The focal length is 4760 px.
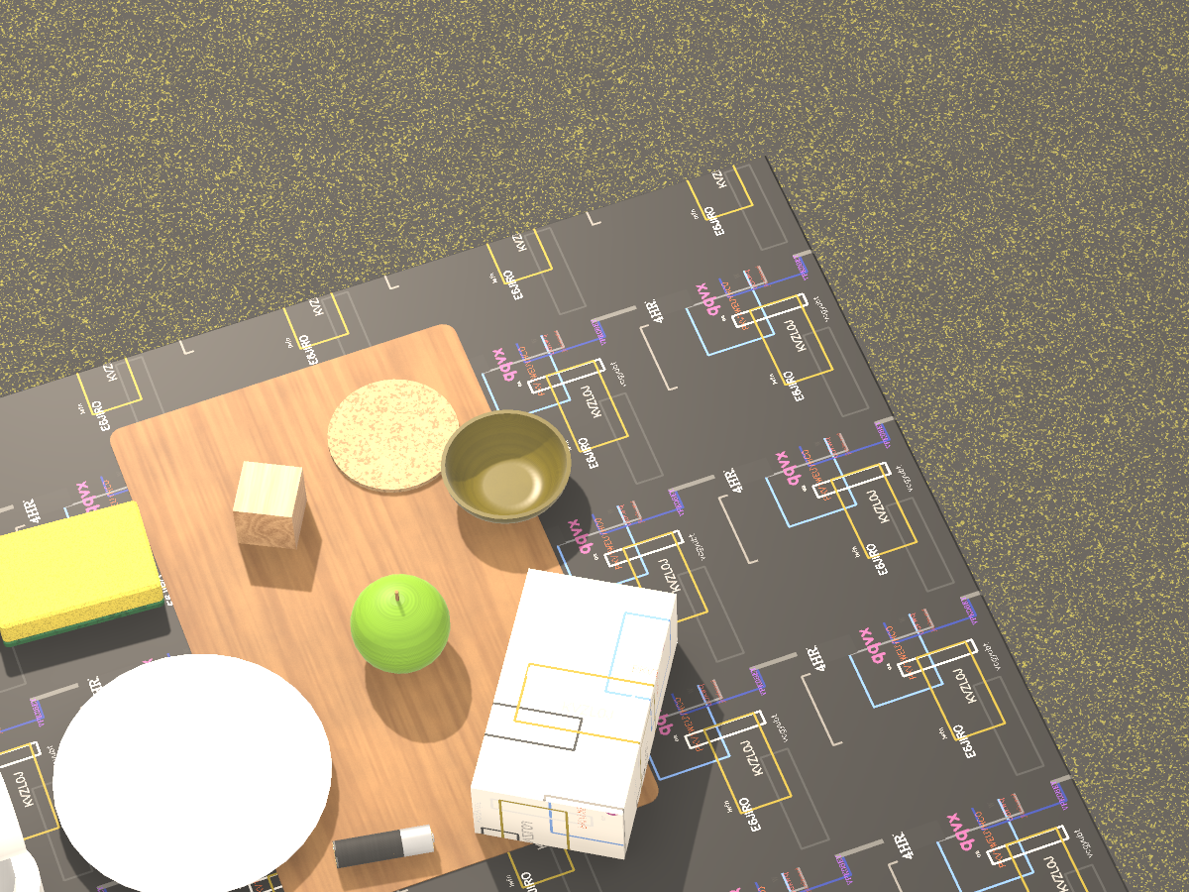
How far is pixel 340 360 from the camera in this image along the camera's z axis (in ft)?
11.012

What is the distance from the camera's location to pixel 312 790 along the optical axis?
315.1cm

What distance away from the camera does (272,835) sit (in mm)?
3136

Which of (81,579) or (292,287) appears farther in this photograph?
(292,287)

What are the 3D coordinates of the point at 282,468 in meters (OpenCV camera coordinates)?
(-0.213, 0.015, 3.259)

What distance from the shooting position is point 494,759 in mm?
3104

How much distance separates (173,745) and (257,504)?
0.179 m

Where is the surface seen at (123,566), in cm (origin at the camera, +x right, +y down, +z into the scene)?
(-32.0, 8.2, 323.5)

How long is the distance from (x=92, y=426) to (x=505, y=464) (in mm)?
293

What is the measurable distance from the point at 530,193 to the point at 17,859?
48.71 inches

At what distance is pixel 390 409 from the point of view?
332.7 cm

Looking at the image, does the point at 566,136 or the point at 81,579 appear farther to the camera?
the point at 566,136

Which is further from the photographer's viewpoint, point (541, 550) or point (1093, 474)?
point (1093, 474)

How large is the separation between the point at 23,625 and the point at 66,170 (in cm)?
107.1

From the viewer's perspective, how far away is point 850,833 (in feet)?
10.298

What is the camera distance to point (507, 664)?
3.144 metres

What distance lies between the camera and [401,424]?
10.893 ft

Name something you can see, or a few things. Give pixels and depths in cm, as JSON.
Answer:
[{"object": "battery", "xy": [383, 845], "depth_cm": 312.2}, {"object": "box", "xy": [575, 714], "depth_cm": 312.2}]
